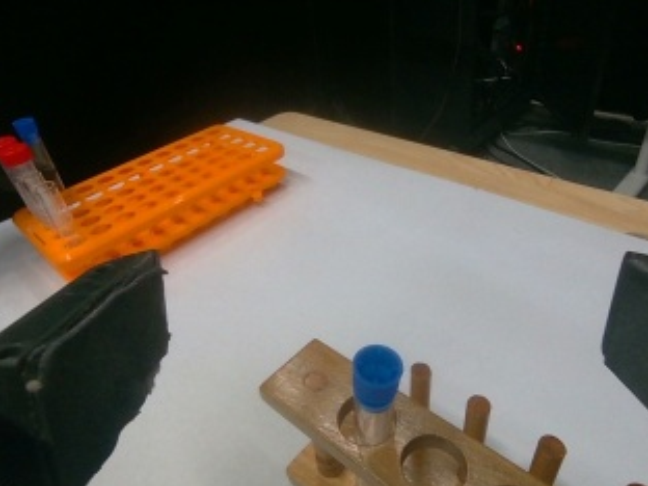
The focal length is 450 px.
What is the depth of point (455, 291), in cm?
34.3
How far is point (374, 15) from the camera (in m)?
1.53
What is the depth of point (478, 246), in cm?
38.4
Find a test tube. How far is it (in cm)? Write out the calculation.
Pixel: (36, 190)
Opposite edges: (0, 137), (68, 234)
Span in pixels = sqrt((68 - 0)^2 + (234 - 137)^2) = 118 px
True span: about 9.0 cm
Distance = focal length * true span / span in pixels = 450 * 9.0 / 118 = 34.3 cm
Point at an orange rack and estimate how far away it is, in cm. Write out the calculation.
Pixel: (142, 206)
Opposite edges: (39, 253), (281, 148)
Span in pixels = sqrt((281 - 39)^2 + (253 - 148)^2) = 264 px
True span: about 24.0 cm
Distance = focal length * true span / span in pixels = 450 * 24.0 / 264 = 40.9 cm
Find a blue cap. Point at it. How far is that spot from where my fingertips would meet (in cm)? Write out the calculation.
Where the fingertips would meet: pixel (373, 268), depth: about 11.2 cm
Blue cap: pixel (376, 360), depth: about 14.8 cm
Ahead = object depth - fingertip depth = 14.8 - 11.2 = 3.6 cm
Right of the fingertips: about 0.4 cm
Down from the fingertips: about 3.2 cm
Straight-line distance = sqrt(ahead^2 + right^2 + down^2) = sqrt(3.6^2 + 0.4^2 + 3.2^2) = 4.8 cm
